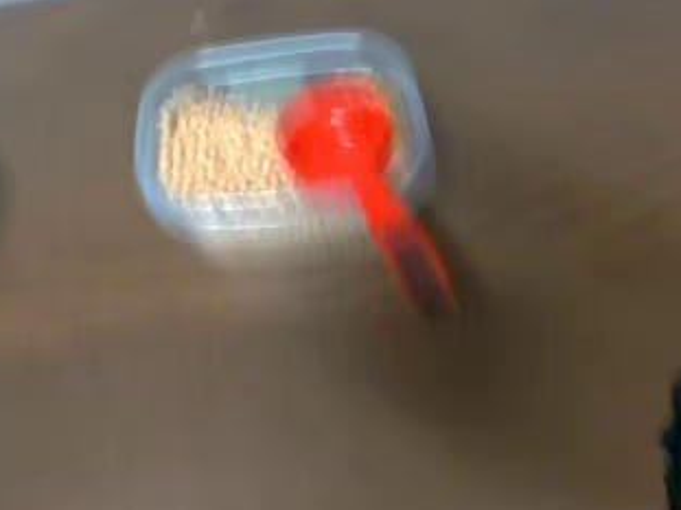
Q: Quick one: depth of point (397, 18)?
A: 1129 mm
B: 530 mm
C: 249 mm
A: B: 530 mm
Q: Need depth of point (82, 12) from the camera.
A: 557 mm
B: 837 mm
A: A: 557 mm
Q: Give me the range from the camera to point (555, 215).
A: 261 mm
B: 434 mm
A: B: 434 mm
